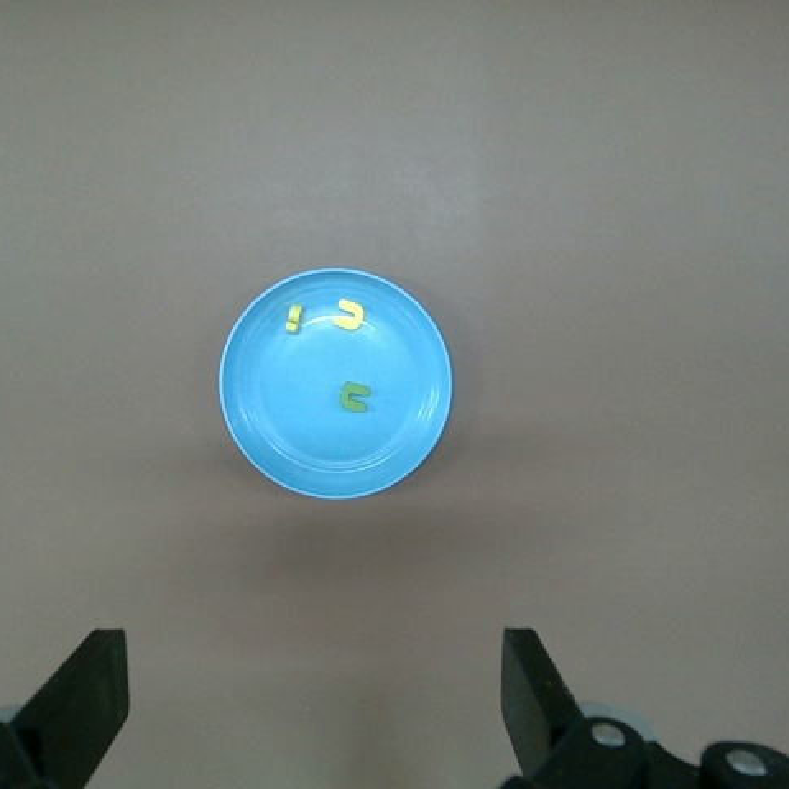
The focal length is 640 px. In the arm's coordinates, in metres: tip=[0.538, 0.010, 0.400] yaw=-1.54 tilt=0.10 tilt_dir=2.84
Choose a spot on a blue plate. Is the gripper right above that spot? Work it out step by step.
Blue plate: at (336, 395)
Going straight down, the gripper lands at: (359, 390)
Gap right in the picture ≈ -0.020 m
Gap up in the picture ≈ -0.004 m
Picture right, in the arm's axes = (cos(yaw), sin(yaw)) = (cos(-1.54), sin(-1.54)) = (0.031, -1.000)
Picture up, in the arm's axes = (-sin(yaw), cos(yaw)) = (1.000, 0.031)
Move = gap right * picture right + gap up * picture up = -0.020 * (0.031, -1.000) + (-0.004) * (1.000, 0.031) = (-0.005, 0.020) m
New position = tip + move = (0.538, 0.010) + (-0.005, 0.020) = (0.533, 0.030) m
Length of the move = sqrt((-0.005)^2 + 0.020^2) = 0.021 m
Lined up (within 0.02 m)? 0.021 >= 0.02, so no
